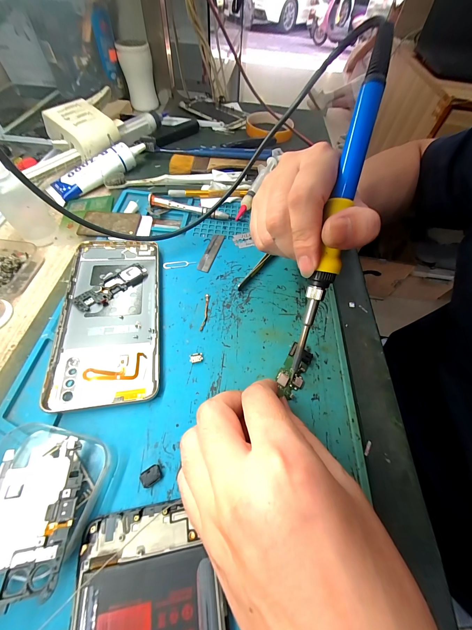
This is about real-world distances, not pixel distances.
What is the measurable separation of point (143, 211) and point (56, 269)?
11.4 centimetres

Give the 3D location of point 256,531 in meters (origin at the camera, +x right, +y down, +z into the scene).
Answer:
(0.008, 0.080, 0.090)

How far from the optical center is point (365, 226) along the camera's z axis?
13.7 centimetres

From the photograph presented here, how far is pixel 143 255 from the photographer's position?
0.245 meters

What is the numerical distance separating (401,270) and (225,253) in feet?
3.558

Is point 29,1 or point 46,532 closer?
point 46,532

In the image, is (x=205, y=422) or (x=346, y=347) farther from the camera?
(x=346, y=347)

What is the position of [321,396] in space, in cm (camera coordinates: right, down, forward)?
(6.5, 6.2, 18.4)

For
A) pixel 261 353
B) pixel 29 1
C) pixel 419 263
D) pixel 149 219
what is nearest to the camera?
pixel 261 353

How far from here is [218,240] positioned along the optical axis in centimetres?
26.7

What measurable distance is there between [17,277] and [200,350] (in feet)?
0.626

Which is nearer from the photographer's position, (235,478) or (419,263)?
(235,478)

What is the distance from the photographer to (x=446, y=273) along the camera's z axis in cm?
104.0

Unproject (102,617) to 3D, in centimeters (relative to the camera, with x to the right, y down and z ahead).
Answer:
(-6.3, 14.3, 11.3)

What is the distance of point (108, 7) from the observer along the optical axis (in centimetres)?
36.7

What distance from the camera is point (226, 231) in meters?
0.279

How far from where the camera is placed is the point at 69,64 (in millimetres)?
371

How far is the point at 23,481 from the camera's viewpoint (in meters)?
0.132

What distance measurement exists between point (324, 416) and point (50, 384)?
19.6cm

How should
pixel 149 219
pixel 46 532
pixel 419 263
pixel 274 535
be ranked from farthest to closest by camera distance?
pixel 419 263
pixel 149 219
pixel 46 532
pixel 274 535

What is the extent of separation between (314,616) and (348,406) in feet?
0.397

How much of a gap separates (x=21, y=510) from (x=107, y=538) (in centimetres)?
4.7

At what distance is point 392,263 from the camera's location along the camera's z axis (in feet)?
3.338
